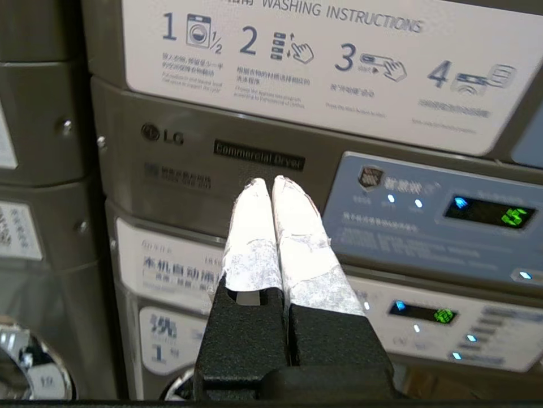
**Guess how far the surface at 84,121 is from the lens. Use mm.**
368mm

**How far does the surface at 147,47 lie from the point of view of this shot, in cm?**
26.7cm

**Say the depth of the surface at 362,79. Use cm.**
26.7cm

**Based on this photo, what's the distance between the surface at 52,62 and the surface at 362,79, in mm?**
273mm

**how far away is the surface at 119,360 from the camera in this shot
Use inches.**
24.9in

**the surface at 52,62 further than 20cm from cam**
Yes

